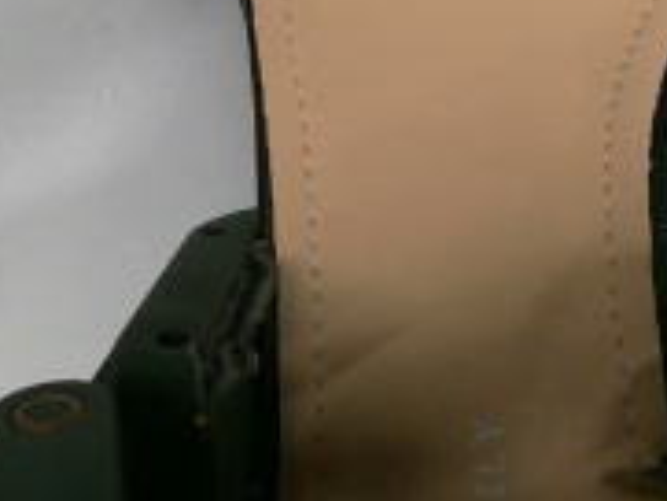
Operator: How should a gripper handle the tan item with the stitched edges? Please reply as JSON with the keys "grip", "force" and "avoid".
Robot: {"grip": "pinch it by a side edge", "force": "gentle but firm", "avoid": "scratching or creasing the smooth tan surface"}
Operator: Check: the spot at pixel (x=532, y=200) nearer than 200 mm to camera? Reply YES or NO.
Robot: YES
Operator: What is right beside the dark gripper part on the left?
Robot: The tan, stitched shoe insole
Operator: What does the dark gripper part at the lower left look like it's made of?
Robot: Dark plastic, perhaps with some metal
